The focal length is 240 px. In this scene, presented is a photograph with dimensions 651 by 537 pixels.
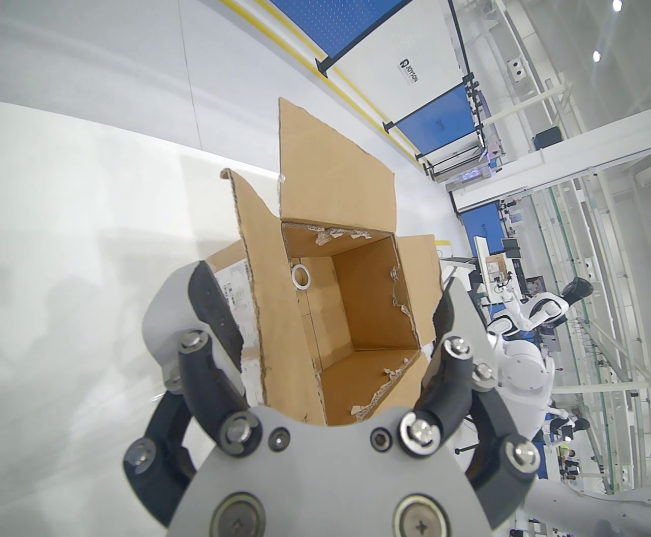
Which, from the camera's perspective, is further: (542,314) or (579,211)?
(579,211)

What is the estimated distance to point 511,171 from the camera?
4.640 m

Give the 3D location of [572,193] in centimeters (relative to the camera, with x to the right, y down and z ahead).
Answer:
(494.7, -153.1, 462.0)

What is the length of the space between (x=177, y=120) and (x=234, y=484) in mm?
1302

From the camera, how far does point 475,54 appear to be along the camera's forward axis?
14.266ft

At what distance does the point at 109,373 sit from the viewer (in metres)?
0.240

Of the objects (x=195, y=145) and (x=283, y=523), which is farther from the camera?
(x=195, y=145)

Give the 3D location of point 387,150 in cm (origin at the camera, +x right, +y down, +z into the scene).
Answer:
(71.3, -144.7, 296.0)

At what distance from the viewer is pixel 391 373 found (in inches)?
14.82

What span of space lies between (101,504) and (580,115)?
6976mm

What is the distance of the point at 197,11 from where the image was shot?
3.814 ft

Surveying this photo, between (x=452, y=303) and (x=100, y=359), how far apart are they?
1.080ft

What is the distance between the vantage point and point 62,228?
0.773 ft

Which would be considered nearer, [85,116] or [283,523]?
[283,523]

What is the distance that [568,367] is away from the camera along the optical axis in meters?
4.661

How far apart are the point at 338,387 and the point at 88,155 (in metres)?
0.448

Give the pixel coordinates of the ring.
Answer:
(300,276)

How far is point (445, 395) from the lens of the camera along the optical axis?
0.231 feet
